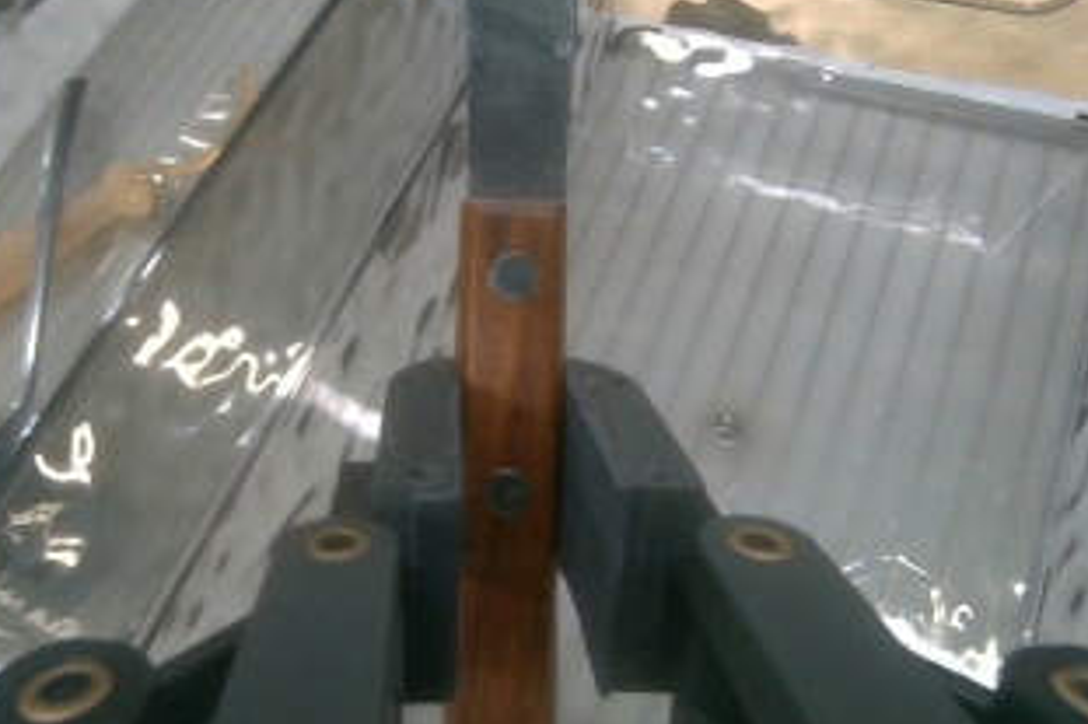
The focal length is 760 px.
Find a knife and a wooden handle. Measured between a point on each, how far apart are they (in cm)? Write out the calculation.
Knife: at (519, 12), depth ≈ 8.8 cm
Wooden handle: at (509, 313), depth ≈ 8.4 cm
Offset in the image plane ≈ 3.5 cm
Depth offset = 8.8 − 8.4 = 0.4 cm
Straight-line distance = √(offset in the image plane² + depth offset²) = √(3.5² + 0.4²) = 3.5 cm
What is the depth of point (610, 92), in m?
0.25
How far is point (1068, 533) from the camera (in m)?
0.17
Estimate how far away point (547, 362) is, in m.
0.08
